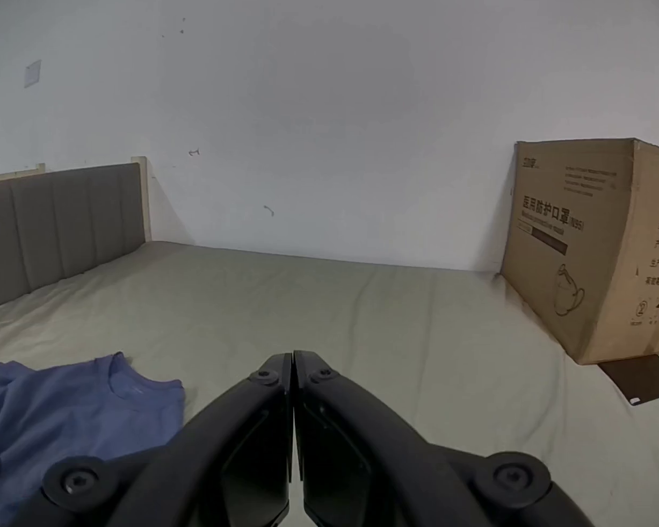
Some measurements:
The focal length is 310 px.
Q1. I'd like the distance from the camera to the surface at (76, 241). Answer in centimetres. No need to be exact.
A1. 80 centimetres

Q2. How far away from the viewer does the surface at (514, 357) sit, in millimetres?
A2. 590 millimetres

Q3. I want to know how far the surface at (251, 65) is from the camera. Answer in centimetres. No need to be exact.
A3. 96 centimetres

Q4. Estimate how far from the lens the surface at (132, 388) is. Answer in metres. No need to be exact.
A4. 0.43 metres

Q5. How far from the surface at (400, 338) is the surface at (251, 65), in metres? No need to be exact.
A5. 1.05 metres

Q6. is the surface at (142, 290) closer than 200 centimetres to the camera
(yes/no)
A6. yes

